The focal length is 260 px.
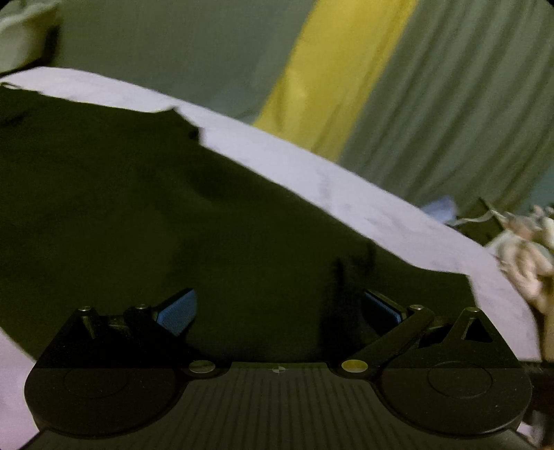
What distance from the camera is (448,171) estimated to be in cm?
113.3

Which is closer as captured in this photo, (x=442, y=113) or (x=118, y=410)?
(x=118, y=410)

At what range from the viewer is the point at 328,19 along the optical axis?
68.2 centimetres

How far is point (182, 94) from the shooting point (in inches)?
36.14

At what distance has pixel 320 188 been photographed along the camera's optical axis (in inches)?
14.25

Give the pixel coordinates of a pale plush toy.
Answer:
[526,263]

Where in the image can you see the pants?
(156,215)

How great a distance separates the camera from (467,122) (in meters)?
0.935

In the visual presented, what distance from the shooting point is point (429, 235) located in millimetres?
415

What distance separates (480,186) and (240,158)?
148.9cm

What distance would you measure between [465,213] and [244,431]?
1.671m

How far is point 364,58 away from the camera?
0.790 metres

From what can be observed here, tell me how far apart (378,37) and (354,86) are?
9.19 inches

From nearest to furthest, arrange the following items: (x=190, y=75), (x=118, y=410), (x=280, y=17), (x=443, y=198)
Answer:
(x=118, y=410) < (x=280, y=17) < (x=190, y=75) < (x=443, y=198)

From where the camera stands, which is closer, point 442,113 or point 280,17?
point 280,17

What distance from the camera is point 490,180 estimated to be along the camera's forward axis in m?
1.125

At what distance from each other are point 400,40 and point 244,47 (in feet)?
2.012

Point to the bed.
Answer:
[346,194]

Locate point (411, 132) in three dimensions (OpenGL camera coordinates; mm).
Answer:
(600, 434, -1005)

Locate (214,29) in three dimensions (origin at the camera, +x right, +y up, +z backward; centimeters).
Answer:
(-23.7, 74.7, -74.4)
